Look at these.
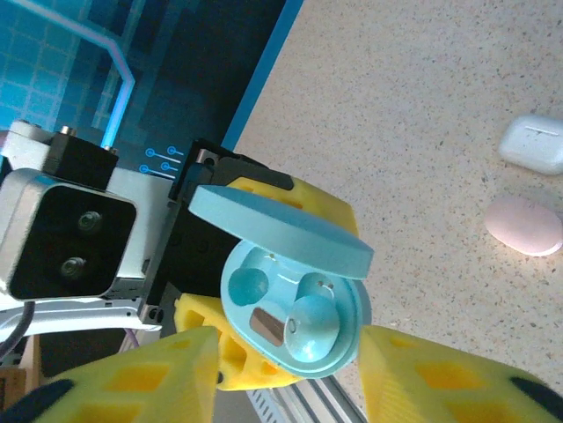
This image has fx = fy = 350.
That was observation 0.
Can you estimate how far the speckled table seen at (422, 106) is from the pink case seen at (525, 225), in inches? 7.3
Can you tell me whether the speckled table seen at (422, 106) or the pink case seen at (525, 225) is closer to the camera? pink case
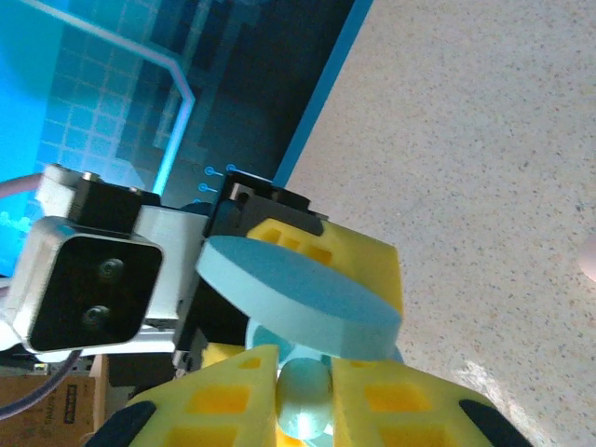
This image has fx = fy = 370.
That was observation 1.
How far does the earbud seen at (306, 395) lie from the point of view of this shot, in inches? 3.3
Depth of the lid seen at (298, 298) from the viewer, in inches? 3.0
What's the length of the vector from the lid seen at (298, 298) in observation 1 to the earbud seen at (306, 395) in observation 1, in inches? 1.0
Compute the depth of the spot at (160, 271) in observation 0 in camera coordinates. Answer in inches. 6.2
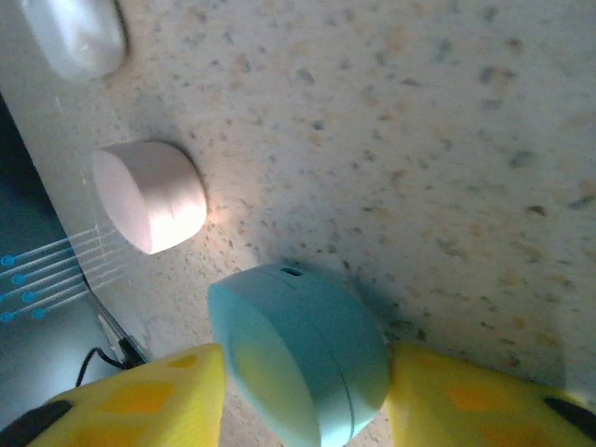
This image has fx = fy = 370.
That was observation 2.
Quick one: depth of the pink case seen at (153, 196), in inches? 4.8
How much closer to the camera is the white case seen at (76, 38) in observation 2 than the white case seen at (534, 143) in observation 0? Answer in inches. 6.6
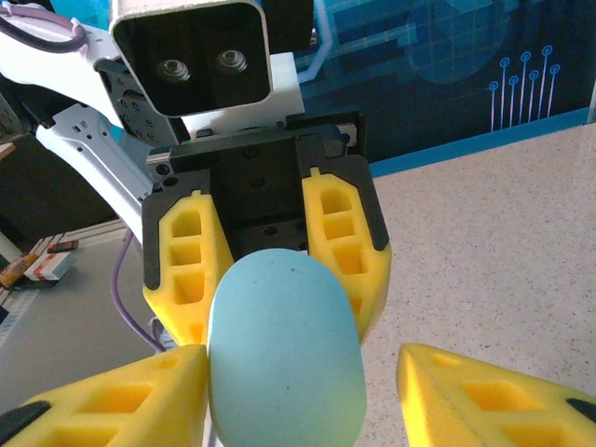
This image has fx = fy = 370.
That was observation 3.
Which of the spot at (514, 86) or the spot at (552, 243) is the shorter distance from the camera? spot at (552, 243)
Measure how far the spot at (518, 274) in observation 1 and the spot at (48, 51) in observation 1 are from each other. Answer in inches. 26.7
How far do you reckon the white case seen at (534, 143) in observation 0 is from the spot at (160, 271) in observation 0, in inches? 12.4
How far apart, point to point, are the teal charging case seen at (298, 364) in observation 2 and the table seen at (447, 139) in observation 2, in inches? 2.0
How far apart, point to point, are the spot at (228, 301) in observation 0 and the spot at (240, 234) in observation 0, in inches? 2.1
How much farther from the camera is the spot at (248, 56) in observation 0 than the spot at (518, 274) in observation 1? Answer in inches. 14.7
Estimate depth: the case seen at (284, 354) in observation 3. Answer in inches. 3.3
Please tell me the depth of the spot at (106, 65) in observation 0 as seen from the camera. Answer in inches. 23.1
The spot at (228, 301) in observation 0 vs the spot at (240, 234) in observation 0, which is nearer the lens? spot at (240, 234) in observation 0
